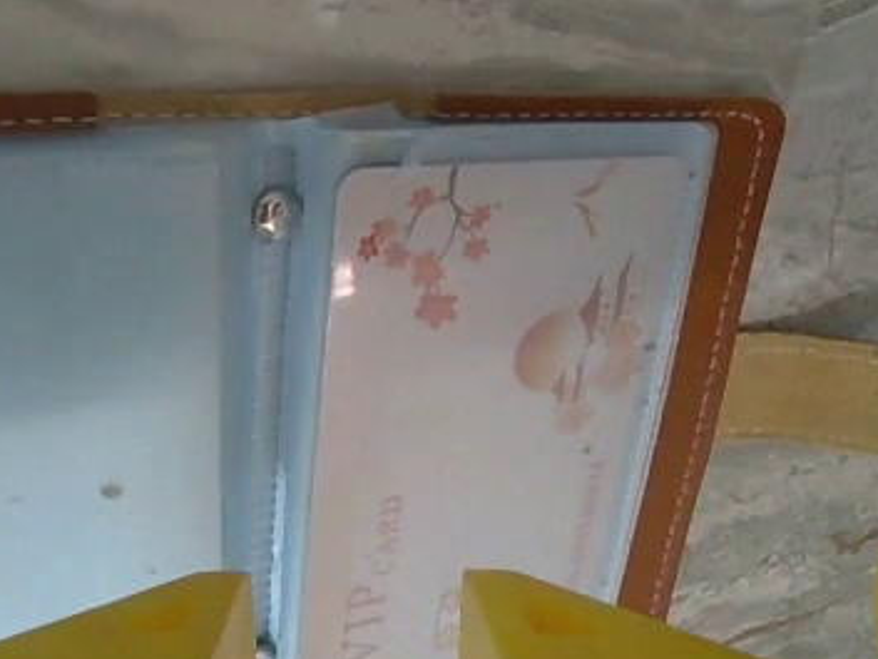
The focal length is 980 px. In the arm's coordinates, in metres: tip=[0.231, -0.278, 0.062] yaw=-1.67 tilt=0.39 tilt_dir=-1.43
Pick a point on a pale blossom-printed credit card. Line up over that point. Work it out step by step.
Pale blossom-printed credit card: at (506, 294)
Spot straight below the gripper: (235, 414)
Gap right in the picture ≈ 0.037 m
Gap up in the picture ≈ 0.014 m
Picture right, in the arm's axes = (cos(yaw), sin(yaw)) = (cos(-1.67), sin(-1.67)) = (-0.099, -0.995)
Picture up, in the arm's axes = (-sin(yaw), cos(yaw)) = (0.995, -0.099)
Move = gap right × picture right + gap up × picture up = 0.037 × (-0.099, -0.995) + 0.014 × (0.995, -0.099) = (0.010, -0.038) m
New position = tip + move = (0.231, -0.278) + (0.010, -0.038) = (0.241, -0.316) m
Length of the move = √(0.010² + (-0.038)²) = 0.039 m
Lined up before the move (within 0.02 m)? 0.039 ≥ 0.02, so no
